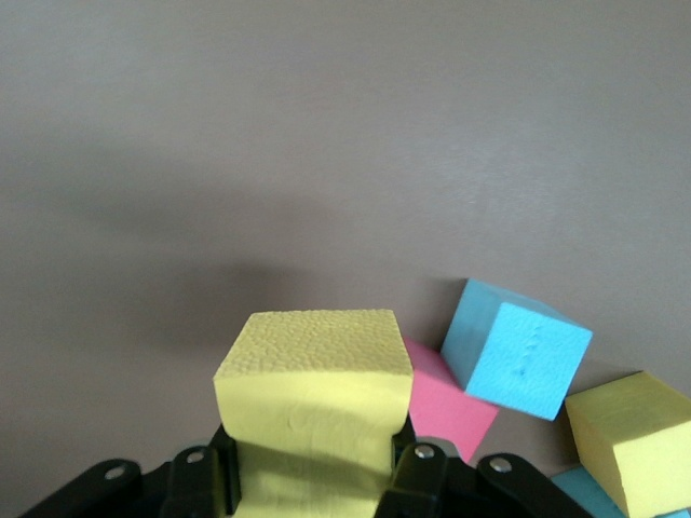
What's the depth of the surface at [497, 104] in this frame? No need to be exact. Tell me briefly.
The depth is 11 inches.
Estimate depth: the surface at [462, 418]. No need to be exact. Tell me briefly.
10 inches.
How do the surface at [400, 193] and the surface at [267, 321] compare, which is closer to the camera? Tell me briefly.
The surface at [267, 321], it seems.
Could you tell me how far apart the surface at [412, 181] and the surface at [462, 418] really are? No need to be exact. Tell me briefly.
Looks like 6 inches.
Camera distance of the surface at [370, 94]? No need to be exact. Tell me briefly.
Roughly 11 inches.
